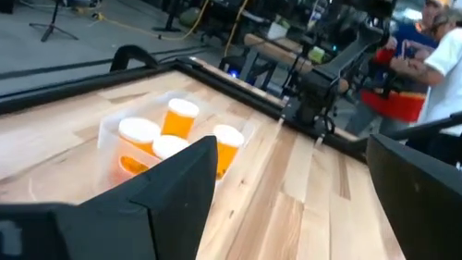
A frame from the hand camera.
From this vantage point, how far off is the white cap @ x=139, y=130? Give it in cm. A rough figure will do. Roughly 33 cm
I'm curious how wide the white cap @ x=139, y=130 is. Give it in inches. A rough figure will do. Roughly 2 in
